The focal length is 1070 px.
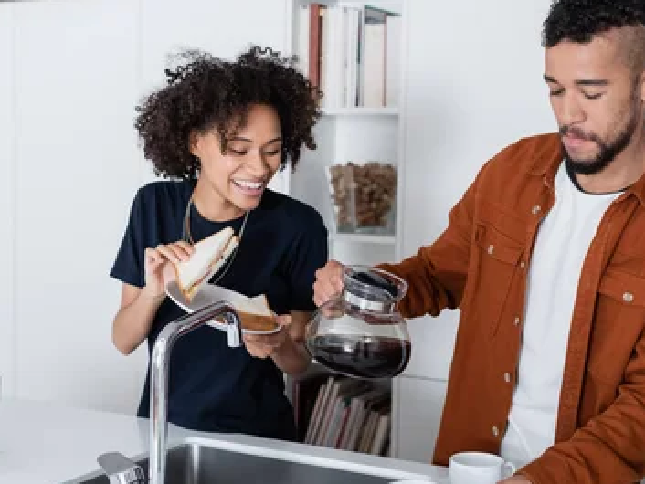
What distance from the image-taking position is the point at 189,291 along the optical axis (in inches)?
72.6

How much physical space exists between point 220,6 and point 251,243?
130 cm

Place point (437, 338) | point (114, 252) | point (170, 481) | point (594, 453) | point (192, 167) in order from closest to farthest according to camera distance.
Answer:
point (594, 453) → point (170, 481) → point (192, 167) → point (437, 338) → point (114, 252)

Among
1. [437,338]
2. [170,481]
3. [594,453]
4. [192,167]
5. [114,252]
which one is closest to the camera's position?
[594,453]

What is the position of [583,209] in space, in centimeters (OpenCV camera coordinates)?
(51, -6, 209)

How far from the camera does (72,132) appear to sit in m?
3.68

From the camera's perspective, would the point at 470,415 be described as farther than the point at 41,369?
No

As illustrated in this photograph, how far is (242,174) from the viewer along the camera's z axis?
215cm

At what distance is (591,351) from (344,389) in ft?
4.59

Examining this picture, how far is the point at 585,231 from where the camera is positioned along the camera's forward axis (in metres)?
2.07

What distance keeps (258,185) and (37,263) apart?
1864mm

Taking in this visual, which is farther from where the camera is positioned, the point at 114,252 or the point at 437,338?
the point at 114,252

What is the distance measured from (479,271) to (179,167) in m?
0.71

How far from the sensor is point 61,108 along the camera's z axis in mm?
3695

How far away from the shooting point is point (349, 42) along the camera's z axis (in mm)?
3188

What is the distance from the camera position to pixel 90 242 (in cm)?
366

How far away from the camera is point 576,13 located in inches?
75.4

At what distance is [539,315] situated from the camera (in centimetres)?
208

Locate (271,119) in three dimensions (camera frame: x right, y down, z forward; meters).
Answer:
(-0.11, -0.25, 2.22)

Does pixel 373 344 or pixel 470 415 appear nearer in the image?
pixel 373 344

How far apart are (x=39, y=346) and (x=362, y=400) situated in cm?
125

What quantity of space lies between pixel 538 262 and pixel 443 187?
3.10 ft

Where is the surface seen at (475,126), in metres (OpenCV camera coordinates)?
(0.43, -0.32, 2.97)
